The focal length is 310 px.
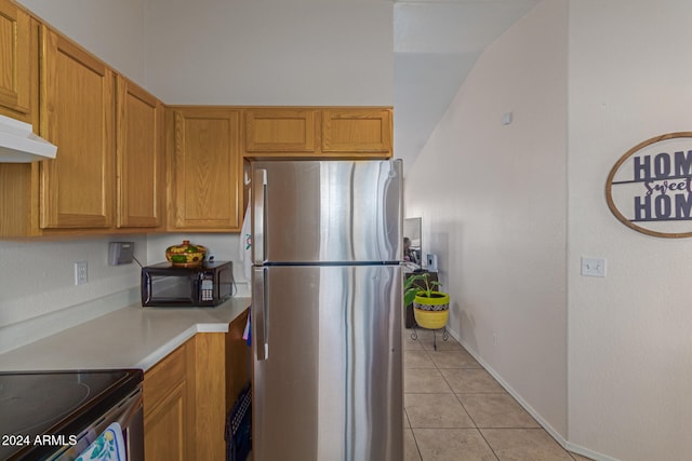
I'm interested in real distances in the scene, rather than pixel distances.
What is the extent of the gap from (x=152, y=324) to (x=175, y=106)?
1399 millimetres

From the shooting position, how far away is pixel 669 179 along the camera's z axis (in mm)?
1679

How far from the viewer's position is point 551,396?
6.78 ft

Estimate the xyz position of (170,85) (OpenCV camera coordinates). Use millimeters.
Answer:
(-1259, -1038, 2209)

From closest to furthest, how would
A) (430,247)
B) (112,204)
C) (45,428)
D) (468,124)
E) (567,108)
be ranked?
(45,428)
(112,204)
(567,108)
(468,124)
(430,247)

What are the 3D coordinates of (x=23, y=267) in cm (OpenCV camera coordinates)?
(-141, 16, 135)

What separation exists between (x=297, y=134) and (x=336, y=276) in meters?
1.09

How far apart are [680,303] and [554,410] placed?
0.98 meters

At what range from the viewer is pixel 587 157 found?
1877mm

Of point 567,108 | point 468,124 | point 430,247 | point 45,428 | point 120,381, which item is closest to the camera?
point 45,428

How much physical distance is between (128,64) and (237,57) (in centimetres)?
70

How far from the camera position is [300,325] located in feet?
5.13

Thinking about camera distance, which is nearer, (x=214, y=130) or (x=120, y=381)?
(x=120, y=381)

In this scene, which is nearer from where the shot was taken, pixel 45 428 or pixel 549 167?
pixel 45 428

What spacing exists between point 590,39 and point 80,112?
276 centimetres

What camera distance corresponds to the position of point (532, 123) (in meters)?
2.27

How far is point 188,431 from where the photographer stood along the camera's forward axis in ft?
5.04

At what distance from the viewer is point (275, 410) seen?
158cm

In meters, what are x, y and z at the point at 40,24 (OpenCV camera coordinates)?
(-1.12, -0.76, 1.13)

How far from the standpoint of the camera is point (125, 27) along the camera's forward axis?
200cm

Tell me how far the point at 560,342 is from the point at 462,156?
7.48 ft

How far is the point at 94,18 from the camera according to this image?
5.70 feet
